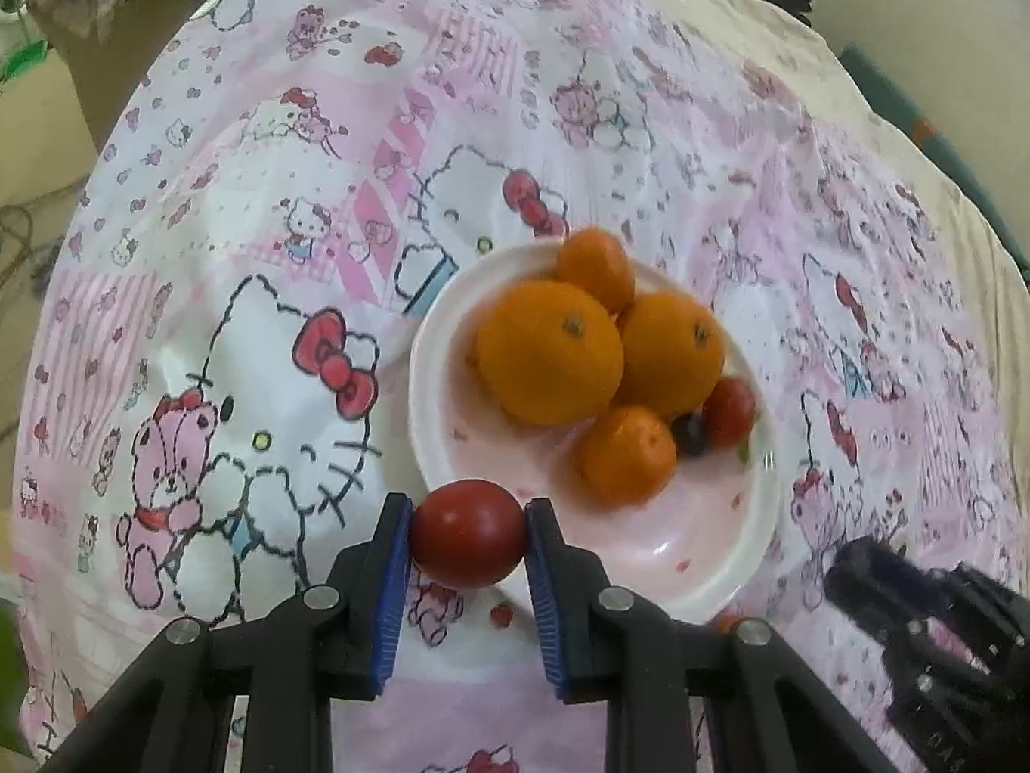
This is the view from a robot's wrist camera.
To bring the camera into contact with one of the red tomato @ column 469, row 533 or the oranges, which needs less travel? The red tomato
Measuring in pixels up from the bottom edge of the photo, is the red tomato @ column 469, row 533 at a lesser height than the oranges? Yes
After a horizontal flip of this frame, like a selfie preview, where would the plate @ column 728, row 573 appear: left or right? Left
